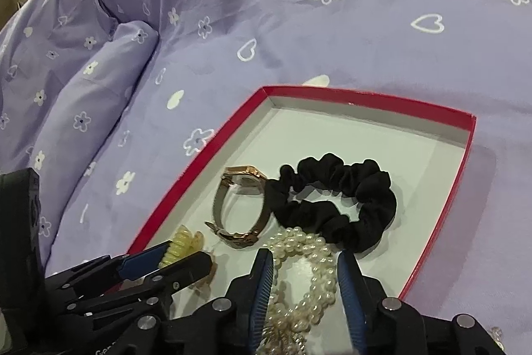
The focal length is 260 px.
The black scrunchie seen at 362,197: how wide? 4.9 centimeters
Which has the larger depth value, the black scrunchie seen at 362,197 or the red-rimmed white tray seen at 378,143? the red-rimmed white tray
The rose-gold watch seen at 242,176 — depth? 19.7 centimeters
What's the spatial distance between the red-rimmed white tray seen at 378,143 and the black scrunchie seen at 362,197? 5.8 centimeters
